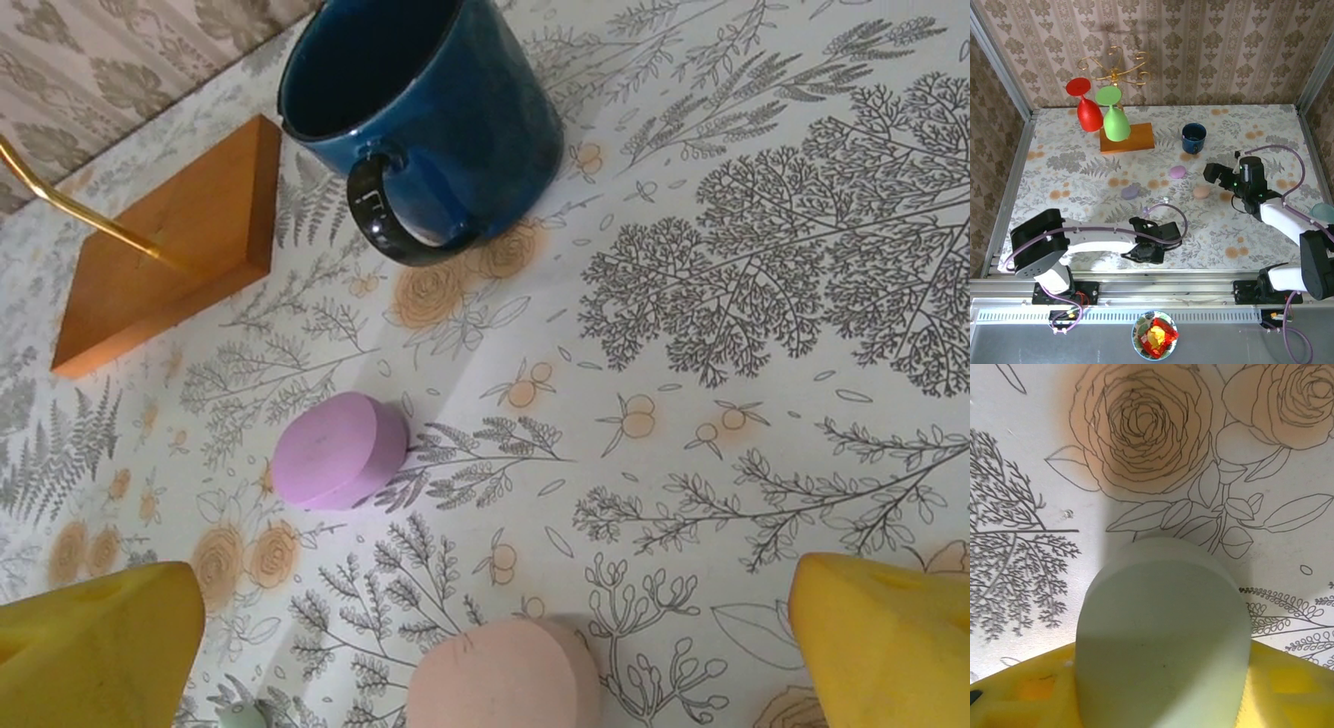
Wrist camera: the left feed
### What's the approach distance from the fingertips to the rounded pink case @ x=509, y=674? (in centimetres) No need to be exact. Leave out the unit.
4

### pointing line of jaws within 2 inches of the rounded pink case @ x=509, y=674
No

